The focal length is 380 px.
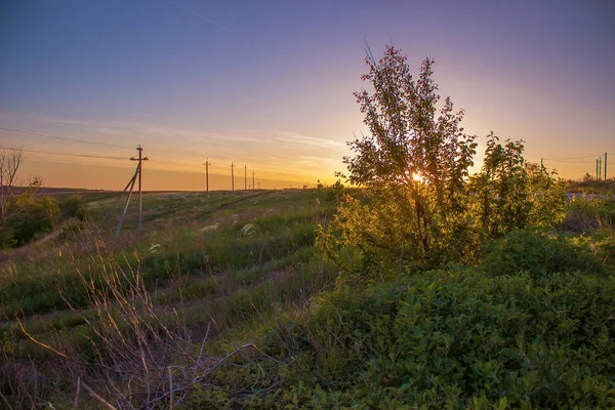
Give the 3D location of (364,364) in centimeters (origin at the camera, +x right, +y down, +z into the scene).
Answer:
(46, 128, 302)

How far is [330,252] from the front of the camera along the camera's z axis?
5914mm

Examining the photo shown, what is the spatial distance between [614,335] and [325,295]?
2534mm

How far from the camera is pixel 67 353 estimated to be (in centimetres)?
577

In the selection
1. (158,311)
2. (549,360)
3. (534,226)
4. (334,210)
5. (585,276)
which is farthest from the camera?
(334,210)

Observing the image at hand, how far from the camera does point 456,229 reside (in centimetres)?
543

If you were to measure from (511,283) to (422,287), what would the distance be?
2.63 ft

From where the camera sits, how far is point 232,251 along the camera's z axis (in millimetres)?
11750

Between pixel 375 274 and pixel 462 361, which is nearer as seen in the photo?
pixel 462 361

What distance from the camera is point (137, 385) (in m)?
3.15

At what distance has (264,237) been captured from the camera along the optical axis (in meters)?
12.8

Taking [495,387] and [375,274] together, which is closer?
[495,387]

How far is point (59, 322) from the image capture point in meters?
7.97

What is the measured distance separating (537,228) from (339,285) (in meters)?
2.72

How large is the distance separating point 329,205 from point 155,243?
30.8 feet

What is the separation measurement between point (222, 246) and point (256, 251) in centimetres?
120

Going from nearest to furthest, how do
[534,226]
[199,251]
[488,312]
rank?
[488,312] → [534,226] → [199,251]

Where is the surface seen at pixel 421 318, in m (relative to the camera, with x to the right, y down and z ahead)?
(0.96, 0.95, 3.14)

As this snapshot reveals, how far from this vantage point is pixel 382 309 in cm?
362

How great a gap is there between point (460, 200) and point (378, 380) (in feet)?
11.7

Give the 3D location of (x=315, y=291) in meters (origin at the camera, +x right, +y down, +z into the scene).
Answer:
(0.13, 1.41, 6.12)

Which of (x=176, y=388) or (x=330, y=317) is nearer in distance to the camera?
(x=176, y=388)

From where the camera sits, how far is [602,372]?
262cm
